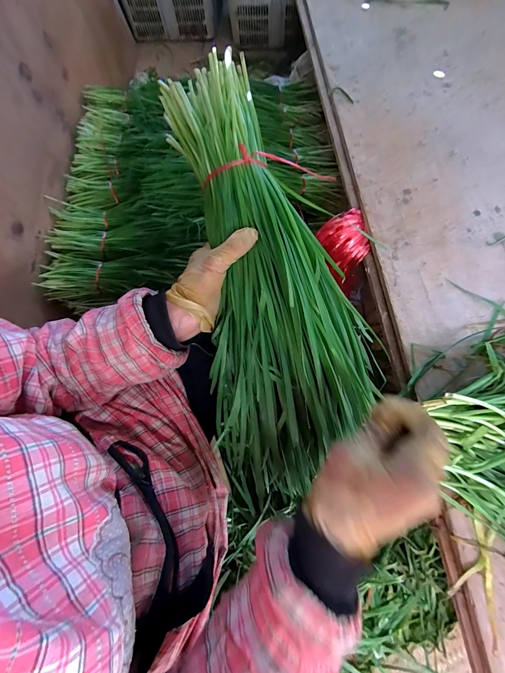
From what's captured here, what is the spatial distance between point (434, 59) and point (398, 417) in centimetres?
83.2

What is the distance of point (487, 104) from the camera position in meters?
0.56

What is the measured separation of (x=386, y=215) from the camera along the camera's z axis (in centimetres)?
47.3

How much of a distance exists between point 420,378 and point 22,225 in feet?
2.65

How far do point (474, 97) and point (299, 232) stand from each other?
61.5cm

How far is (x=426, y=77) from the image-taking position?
591mm

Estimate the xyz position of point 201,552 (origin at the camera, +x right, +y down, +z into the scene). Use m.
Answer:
(-0.059, 0.254, 0.325)

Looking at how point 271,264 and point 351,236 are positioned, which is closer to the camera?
point 271,264

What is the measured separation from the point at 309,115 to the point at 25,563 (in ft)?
3.42

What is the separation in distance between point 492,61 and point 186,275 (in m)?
0.85

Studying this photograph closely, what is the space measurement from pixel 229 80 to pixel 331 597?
18.28 inches

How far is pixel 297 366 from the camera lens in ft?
0.94

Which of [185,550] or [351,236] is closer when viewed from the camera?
[185,550]

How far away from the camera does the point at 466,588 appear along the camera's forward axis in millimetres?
307

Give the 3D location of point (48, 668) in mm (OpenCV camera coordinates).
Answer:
(-96, 156, 131)

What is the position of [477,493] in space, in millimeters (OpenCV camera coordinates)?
(249, 175, 307)

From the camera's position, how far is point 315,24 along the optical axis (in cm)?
67.5

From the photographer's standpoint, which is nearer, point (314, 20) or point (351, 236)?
point (351, 236)

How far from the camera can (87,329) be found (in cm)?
29.9

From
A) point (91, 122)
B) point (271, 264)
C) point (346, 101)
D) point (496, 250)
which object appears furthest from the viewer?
point (91, 122)

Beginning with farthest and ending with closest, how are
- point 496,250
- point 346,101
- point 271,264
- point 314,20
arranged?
point 314,20, point 346,101, point 496,250, point 271,264

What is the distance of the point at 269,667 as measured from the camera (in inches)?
6.84

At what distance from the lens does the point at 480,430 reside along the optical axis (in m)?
0.30
